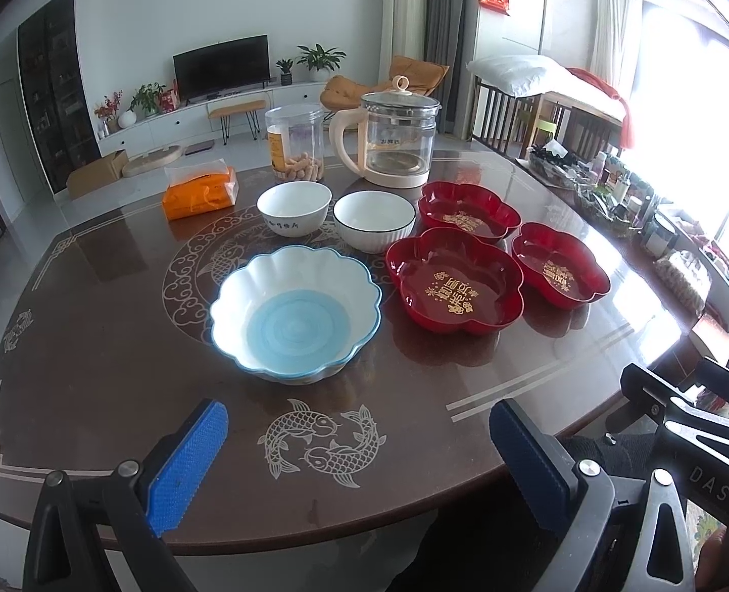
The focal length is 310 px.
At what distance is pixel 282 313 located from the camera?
0.349 metres

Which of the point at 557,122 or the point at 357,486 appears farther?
the point at 557,122

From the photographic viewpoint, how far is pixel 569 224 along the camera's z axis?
0.556 m

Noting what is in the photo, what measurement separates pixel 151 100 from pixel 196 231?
8.994 feet

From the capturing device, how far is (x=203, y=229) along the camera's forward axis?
487mm

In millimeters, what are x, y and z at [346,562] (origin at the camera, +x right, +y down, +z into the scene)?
(-39, 646, 549)

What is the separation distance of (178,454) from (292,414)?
0.717ft

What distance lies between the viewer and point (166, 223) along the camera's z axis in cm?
50.7

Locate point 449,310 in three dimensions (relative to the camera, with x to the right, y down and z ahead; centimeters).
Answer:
(10.2, 1.7, 36.5)

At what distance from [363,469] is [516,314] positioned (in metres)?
0.234

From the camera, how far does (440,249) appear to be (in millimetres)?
433

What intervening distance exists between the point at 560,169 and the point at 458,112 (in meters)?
1.861

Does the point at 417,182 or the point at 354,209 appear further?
the point at 417,182

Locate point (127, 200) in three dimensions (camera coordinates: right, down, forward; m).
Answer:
(-1.690, -0.712, 1.677)

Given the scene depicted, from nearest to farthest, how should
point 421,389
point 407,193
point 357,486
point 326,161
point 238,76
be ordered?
point 357,486 → point 421,389 → point 407,193 → point 326,161 → point 238,76

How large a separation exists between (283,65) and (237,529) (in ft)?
10.125

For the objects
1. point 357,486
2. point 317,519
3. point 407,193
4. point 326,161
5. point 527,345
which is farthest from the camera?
point 326,161

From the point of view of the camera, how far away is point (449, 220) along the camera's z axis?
503 millimetres

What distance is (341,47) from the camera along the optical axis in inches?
86.25

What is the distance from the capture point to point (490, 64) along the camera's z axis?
147.8 centimetres

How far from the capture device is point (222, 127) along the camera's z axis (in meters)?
2.288

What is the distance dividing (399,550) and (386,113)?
962 mm

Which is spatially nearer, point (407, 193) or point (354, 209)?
point (354, 209)
